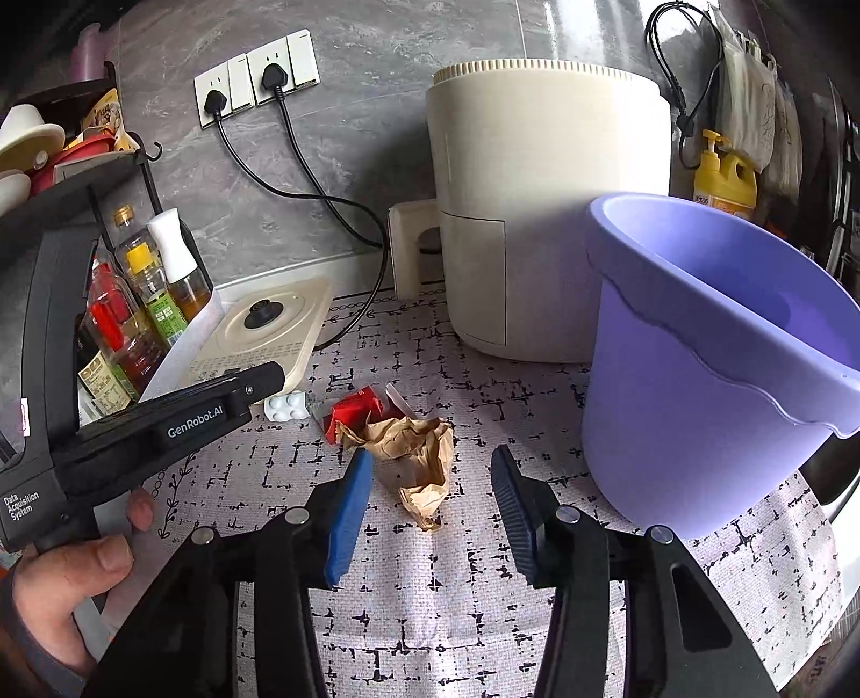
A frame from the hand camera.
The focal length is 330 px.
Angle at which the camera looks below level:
38°
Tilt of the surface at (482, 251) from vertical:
0°
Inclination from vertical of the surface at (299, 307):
88°
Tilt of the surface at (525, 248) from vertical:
1°
